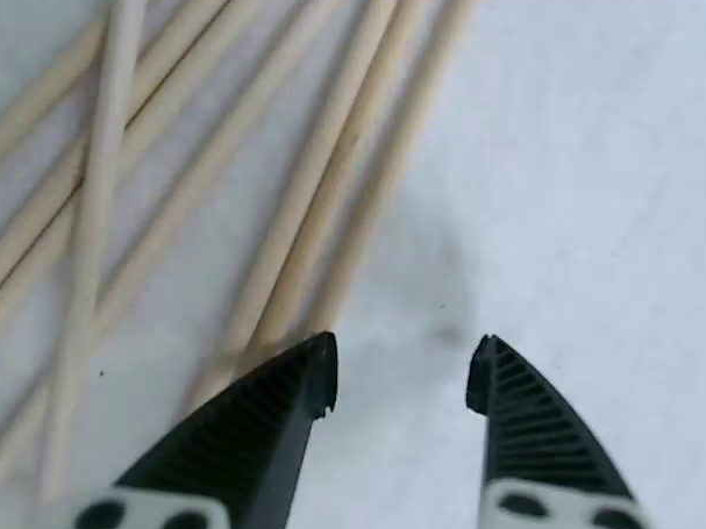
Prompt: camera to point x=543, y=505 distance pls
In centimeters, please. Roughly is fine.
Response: 8 centimeters or so.

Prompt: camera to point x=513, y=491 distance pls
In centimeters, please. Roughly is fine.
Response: 8 centimeters or so.

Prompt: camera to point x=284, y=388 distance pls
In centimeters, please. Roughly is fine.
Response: 11 centimeters or so.

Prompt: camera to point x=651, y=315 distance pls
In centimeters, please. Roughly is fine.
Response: 15 centimeters or so.

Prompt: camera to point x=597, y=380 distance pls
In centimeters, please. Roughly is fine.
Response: 16 centimeters or so.

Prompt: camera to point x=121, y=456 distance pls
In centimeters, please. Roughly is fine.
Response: 14 centimeters or so.

